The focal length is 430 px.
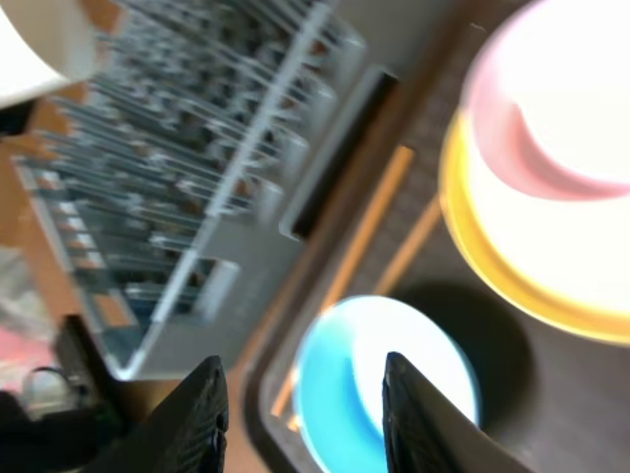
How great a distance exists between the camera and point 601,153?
0.242 meters

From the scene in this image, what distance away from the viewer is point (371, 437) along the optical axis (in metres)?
0.296

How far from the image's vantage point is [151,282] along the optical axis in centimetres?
45.8

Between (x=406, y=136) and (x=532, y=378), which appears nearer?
(x=532, y=378)

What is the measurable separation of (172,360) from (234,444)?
0.104 metres

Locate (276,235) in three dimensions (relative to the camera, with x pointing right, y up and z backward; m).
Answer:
(-0.031, 0.001, -0.340)

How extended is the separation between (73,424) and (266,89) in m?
0.391

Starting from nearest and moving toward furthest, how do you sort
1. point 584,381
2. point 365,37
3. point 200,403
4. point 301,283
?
1. point 200,403
2. point 584,381
3. point 365,37
4. point 301,283

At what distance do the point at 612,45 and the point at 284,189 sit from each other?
0.706ft

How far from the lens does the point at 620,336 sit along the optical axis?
0.219 meters

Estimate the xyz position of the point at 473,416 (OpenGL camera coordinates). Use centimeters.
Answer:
(8.5, -9.7, -23.4)

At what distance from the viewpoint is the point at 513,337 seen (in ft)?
0.859

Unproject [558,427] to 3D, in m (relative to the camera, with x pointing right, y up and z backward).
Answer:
(0.134, -0.105, -0.241)

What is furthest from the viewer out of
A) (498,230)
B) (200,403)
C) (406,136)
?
(406,136)

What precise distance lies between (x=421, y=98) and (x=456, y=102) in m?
0.027

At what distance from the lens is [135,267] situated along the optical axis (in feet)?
1.548

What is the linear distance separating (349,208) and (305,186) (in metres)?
0.040

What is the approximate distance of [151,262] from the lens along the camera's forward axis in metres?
0.474

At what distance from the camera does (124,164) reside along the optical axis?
21.20 inches

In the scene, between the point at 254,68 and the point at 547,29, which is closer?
the point at 547,29

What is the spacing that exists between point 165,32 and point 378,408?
52.0cm

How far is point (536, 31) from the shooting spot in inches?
10.09

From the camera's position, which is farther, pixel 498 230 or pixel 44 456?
pixel 44 456
